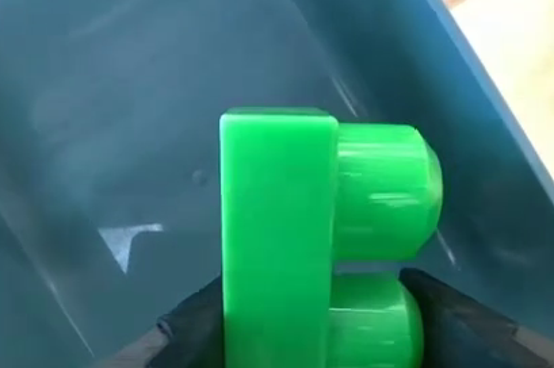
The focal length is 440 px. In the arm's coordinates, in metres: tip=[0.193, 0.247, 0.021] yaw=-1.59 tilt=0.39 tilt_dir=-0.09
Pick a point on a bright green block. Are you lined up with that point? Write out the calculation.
Bright green block: pixel (312, 279)
Where the gripper would land: (329, 291)
Gap right in the picture ≈ -0.006 m
Gap up in the picture ≈ 0.007 m
Picture right, in the arm's axes = (cos(yaw), sin(yaw)) = (cos(-1.59), sin(-1.59)) = (-0.019, -1.000)
Picture up, in the arm's axes = (-sin(yaw), cos(yaw)) = (1.000, -0.019)
Move = gap right × picture right + gap up × picture up = -0.006 × (-0.019, -1.000) + 0.007 × (1.000, -0.019) = (0.007, 0.006) m
Target = tip + move = (0.193, 0.247) + (0.007, 0.006) = (0.200, 0.253) m
Distance to move = √(0.007² + 0.006²) = 0.009 m
Lined up (within 0.02 m)? 0.009 < 0.02, so yes
